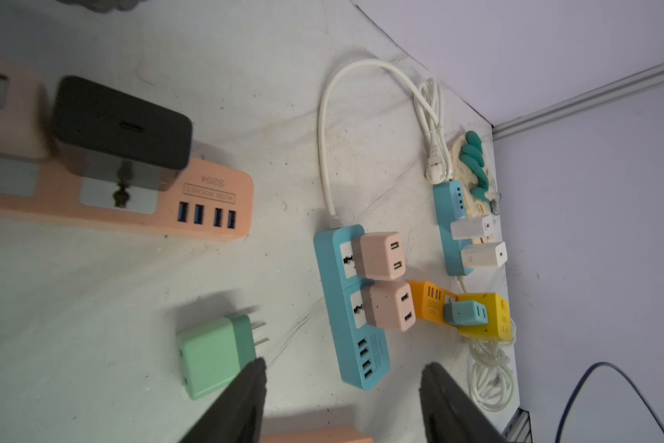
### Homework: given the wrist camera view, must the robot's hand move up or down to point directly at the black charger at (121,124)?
up

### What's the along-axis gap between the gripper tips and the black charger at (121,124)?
about 2.4 inches

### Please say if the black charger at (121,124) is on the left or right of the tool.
left

